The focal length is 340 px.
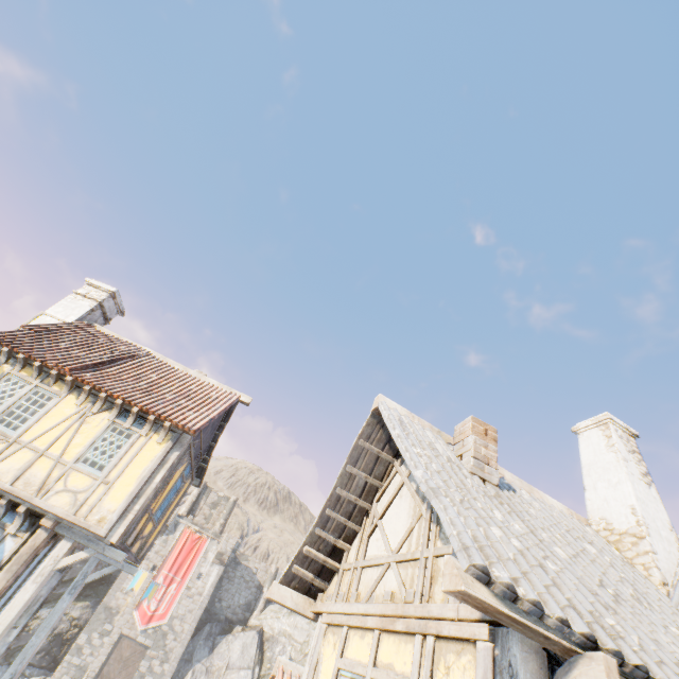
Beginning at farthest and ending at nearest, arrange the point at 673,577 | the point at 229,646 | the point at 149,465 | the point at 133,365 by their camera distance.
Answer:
the point at 229,646, the point at 133,365, the point at 149,465, the point at 673,577

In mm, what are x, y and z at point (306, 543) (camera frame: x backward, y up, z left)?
(-5906, -3553, 581)

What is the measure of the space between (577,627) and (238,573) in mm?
47577

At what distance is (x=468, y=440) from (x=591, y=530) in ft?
10.8

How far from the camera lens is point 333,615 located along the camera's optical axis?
5.23 metres

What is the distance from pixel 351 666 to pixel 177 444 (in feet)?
24.7

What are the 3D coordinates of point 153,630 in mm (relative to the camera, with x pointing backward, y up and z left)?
(-32375, -27772, 17756)

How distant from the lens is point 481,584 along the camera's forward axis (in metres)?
2.57

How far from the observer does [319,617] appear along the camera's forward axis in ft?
18.7

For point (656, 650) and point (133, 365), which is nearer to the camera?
point (656, 650)

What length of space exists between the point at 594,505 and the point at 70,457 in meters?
12.4

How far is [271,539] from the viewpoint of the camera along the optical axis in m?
76.8

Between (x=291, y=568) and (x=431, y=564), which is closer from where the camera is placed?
(x=431, y=564)

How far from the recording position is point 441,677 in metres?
3.18

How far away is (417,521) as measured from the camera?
4.71 metres

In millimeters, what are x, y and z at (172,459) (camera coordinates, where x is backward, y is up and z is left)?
(-9602, -3406, 4726)

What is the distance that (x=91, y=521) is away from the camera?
8148 millimetres

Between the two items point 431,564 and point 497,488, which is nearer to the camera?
point 431,564

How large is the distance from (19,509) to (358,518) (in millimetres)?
8129

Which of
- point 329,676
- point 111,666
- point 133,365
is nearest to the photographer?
point 329,676

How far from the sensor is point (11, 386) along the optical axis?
31.2 ft

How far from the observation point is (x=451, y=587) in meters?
2.51

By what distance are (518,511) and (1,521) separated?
37.0ft
